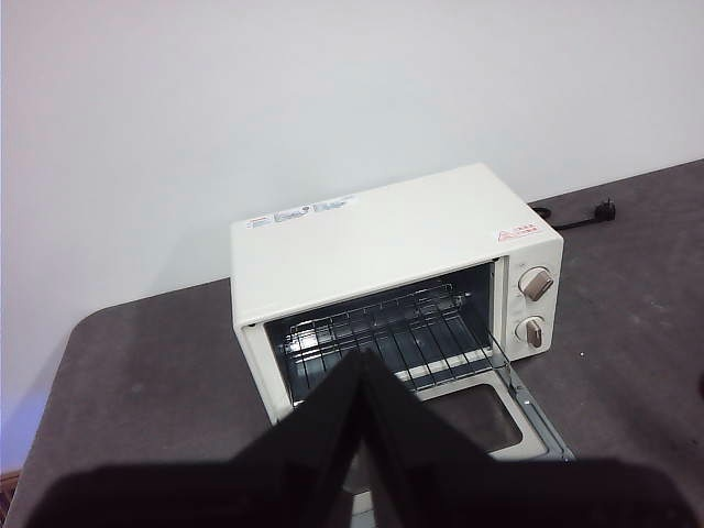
how far is the cream oven at (396,281) off the gripper centerline, left or right? Reply in plain English.

About 0.036 m to the right, I think.

Give the along-axis distance from the fingertip plane to the cream oven at (396,281). Reply in plain English.

0.373 m or so.

